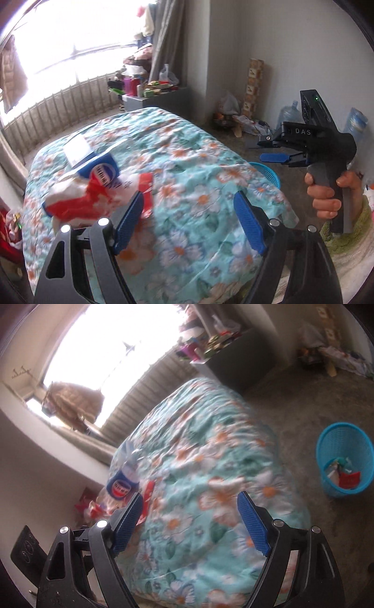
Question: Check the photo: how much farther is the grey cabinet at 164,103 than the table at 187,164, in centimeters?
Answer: 85.6

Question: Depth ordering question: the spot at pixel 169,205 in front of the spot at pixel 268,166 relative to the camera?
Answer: yes

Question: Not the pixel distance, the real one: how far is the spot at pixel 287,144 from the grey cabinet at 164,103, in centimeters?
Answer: 115.9

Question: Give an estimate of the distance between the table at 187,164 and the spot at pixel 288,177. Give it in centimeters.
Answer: 105.4

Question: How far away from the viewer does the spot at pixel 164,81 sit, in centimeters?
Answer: 126.5

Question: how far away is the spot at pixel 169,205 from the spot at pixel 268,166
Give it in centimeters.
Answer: 107.7

